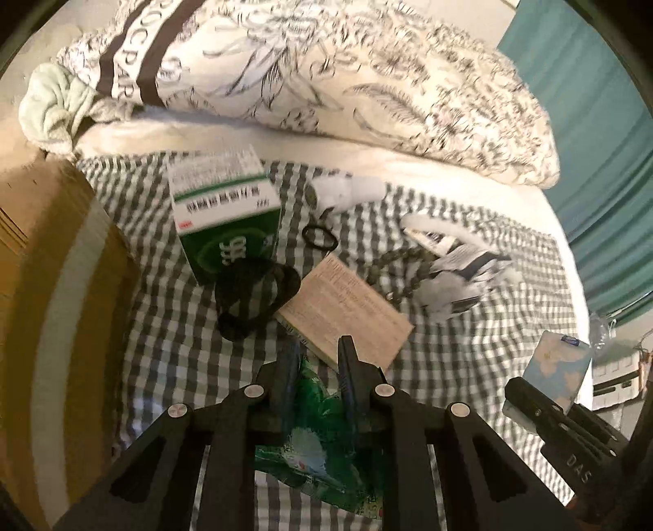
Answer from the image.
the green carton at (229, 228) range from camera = 6.5 inches.
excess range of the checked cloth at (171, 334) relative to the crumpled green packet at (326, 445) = 4.2 inches.
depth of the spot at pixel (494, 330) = 10.2 inches.
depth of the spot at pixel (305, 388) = 4.2 inches.
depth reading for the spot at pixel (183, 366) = 7.3 inches.
